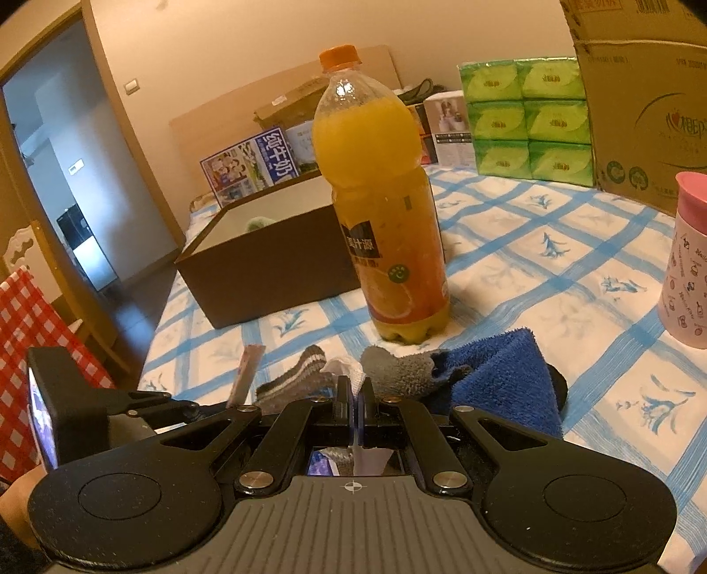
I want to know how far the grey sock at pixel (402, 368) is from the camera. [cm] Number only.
18.4
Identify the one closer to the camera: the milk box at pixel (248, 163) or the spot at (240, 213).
spot at (240, 213)
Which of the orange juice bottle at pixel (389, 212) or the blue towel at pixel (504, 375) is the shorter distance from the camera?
blue towel
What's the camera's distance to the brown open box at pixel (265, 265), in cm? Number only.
40.0
